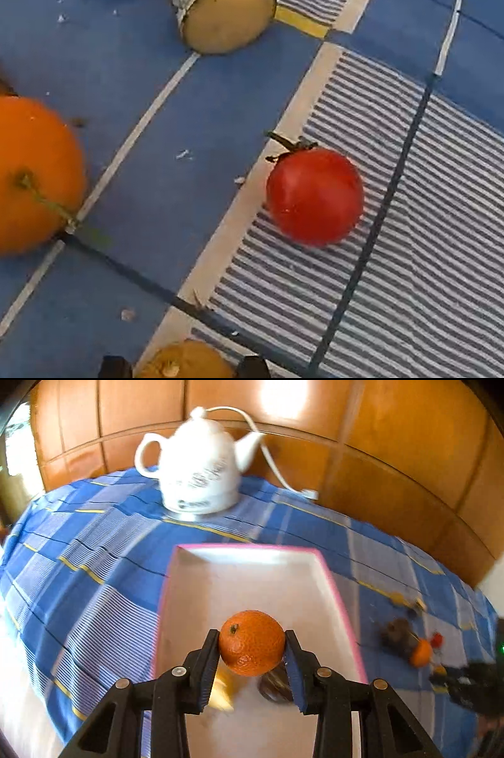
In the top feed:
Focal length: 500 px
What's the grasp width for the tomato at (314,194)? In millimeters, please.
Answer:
26
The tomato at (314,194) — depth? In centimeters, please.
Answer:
12.4
